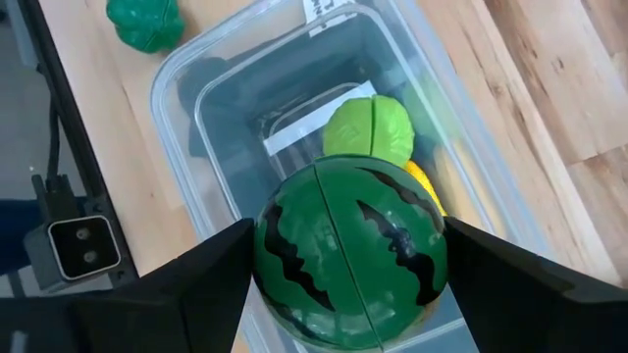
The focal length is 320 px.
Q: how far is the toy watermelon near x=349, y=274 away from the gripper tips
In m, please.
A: Approximately 0.032 metres.
